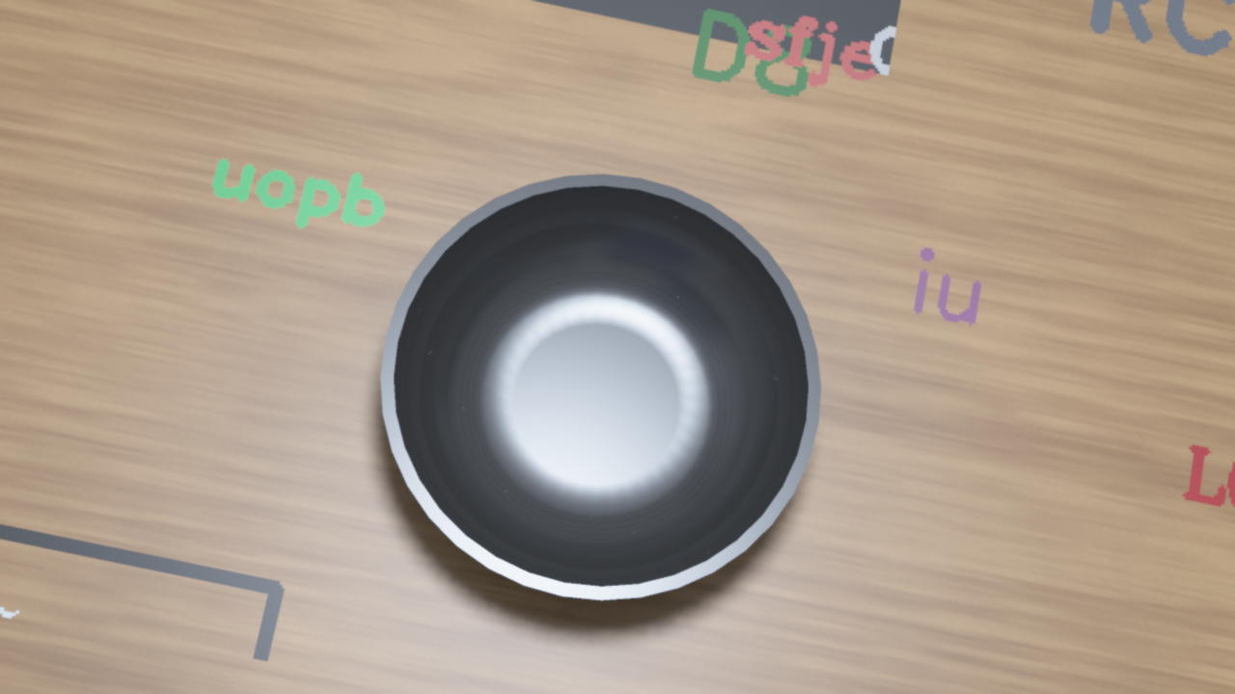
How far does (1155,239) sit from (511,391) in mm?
168

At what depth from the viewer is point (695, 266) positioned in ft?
2.100

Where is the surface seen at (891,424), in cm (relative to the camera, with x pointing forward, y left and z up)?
(64.5, -6.7, -1.9)

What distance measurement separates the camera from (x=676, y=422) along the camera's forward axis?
63.7 cm

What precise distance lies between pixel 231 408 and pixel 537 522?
0.260 feet

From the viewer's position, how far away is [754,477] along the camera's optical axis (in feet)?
2.051

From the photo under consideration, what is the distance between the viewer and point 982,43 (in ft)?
2.215

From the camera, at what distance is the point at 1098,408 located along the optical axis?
0.650 metres

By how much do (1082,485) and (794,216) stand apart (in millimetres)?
97

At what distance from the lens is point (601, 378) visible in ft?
2.094

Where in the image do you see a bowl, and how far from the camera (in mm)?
[600,387], 638 mm

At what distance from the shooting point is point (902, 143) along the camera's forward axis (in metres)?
0.666

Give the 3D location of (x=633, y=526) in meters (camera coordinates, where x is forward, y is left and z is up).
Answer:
(0.627, -0.004, -0.043)

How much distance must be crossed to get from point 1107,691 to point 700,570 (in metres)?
0.106

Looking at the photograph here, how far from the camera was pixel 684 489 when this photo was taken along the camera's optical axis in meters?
0.631
